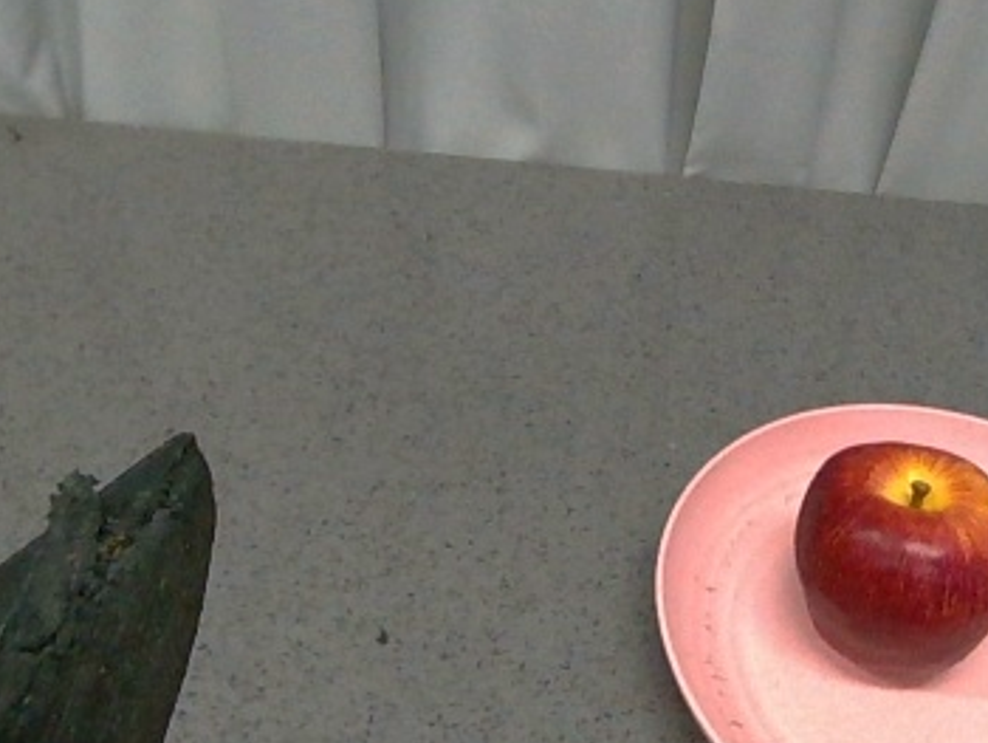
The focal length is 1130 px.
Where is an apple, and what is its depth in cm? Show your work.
Pixel: (904, 535)
Edges: (904, 442), (904, 679)
Apparent size = 679 - 442 = 237 px
Actual size ≈ 8.4 cm
Depth = focal length × actual size / apparent size = 1130 × 8.4 / 237 = 40.1 cm
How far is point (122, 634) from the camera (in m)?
0.082
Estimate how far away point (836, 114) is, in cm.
72.6
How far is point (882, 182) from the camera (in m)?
0.739
